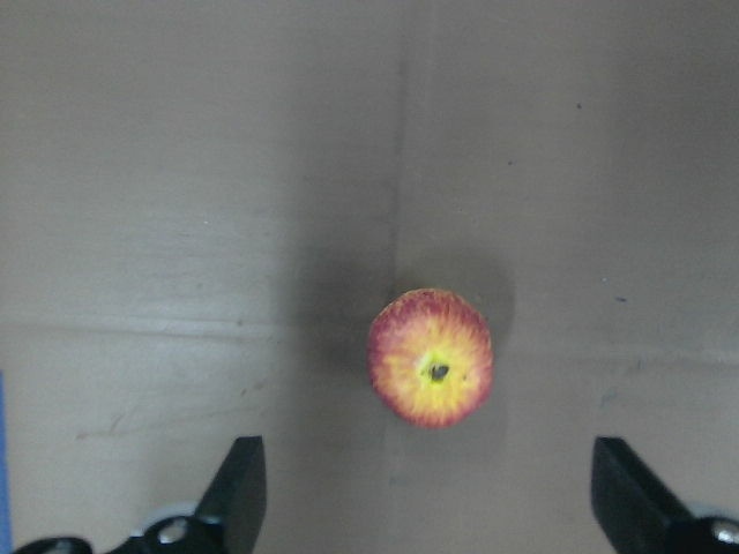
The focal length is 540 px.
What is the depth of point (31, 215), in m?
0.31
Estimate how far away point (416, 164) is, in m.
0.30
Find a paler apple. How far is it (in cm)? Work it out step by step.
Location: (430, 349)
Edges: (430, 289), (430, 426)
Size in pixels = 426 - 289 = 137 px
Actual size ≈ 6.8 cm
Distance = focal length * actual size / size in pixels = 540 * 6.8 / 137 = 26.8 cm
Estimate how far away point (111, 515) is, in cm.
33.6
